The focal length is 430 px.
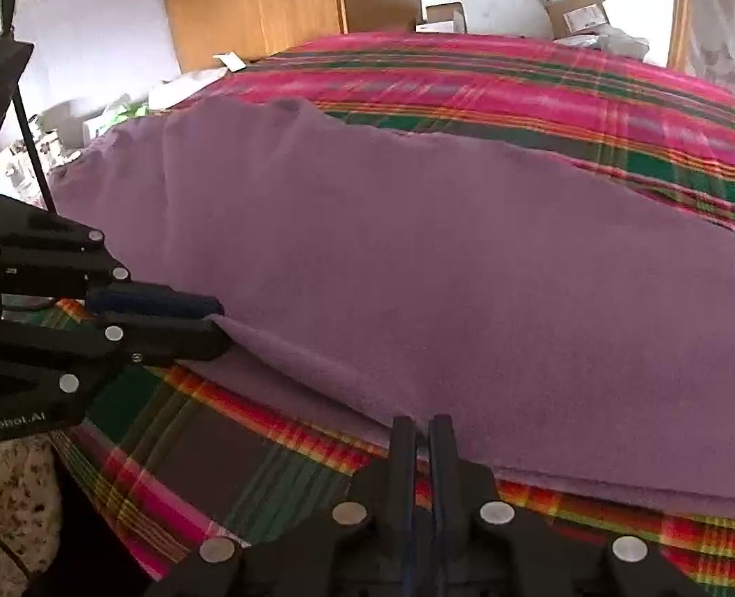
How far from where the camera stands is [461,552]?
69mm

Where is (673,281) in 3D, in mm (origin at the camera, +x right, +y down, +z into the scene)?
(128, -9, 146)

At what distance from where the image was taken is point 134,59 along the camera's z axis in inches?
50.68

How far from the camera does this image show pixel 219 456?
139 mm

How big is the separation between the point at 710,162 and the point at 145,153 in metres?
0.501

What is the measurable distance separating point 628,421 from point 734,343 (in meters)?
0.063

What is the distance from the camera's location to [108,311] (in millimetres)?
151

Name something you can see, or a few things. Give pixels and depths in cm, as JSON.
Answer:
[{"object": "purple cloth", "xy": [462, 274], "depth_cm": 16.8}]

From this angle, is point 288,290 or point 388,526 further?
point 288,290

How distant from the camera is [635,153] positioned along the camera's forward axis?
0.261 metres

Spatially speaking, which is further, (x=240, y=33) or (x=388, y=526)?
(x=240, y=33)

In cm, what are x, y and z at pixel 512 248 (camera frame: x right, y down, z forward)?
(6.1, -2.2, 17.2)

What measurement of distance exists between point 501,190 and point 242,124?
200 millimetres

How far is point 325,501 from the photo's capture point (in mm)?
122

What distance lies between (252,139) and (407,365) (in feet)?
0.686

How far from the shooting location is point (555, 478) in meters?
0.112

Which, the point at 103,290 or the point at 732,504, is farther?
the point at 103,290

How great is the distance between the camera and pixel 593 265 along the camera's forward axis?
0.159 meters
